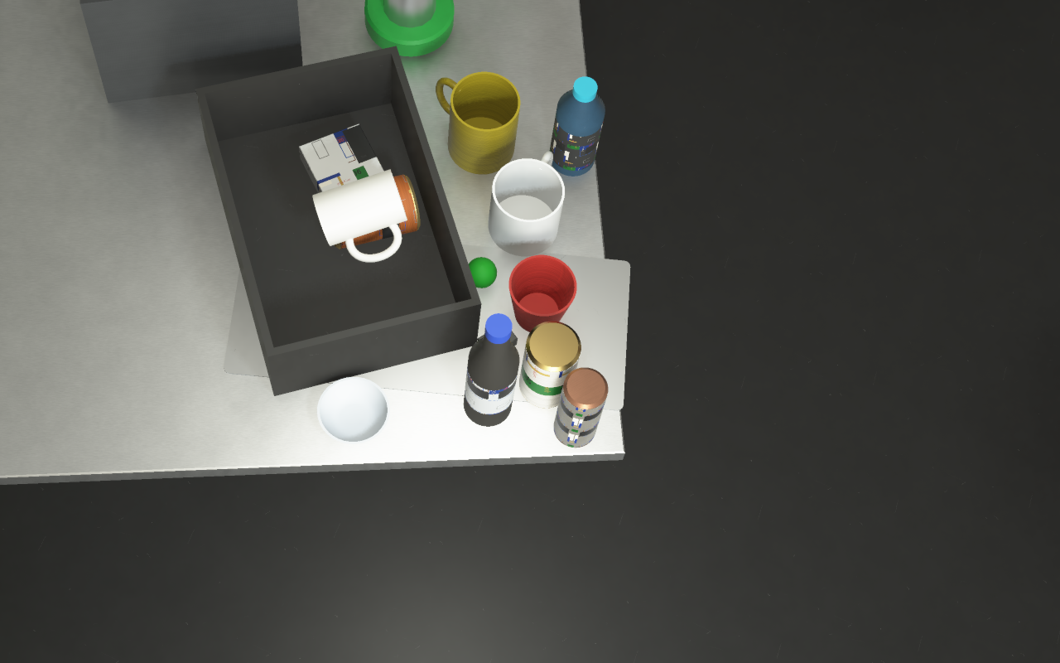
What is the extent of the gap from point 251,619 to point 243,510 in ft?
0.586

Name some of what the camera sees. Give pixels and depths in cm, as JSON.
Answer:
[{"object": "can", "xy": [548, 362], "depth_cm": 194.6}, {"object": "mug", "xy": [362, 213], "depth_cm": 199.6}]

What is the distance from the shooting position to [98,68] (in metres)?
2.211

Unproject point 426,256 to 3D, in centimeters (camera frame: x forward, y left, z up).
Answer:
(212.6, 13.3, 9.6)

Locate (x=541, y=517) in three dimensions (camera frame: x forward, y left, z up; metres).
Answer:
(2.665, -0.018, -0.300)

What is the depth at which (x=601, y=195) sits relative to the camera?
292.4cm

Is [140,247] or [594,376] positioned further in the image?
[140,247]

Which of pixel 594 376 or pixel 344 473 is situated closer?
pixel 594 376

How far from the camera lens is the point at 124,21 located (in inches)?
80.25

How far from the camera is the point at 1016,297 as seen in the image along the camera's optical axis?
2.903 m

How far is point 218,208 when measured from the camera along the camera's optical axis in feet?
7.012

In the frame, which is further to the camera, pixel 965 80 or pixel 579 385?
pixel 965 80

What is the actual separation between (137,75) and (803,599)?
1.312 m

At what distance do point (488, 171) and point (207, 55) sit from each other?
39.2 centimetres

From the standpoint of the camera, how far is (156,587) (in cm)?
256.8

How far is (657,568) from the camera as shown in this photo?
104.09 inches

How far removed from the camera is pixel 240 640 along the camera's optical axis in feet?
8.347

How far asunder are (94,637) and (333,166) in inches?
34.94
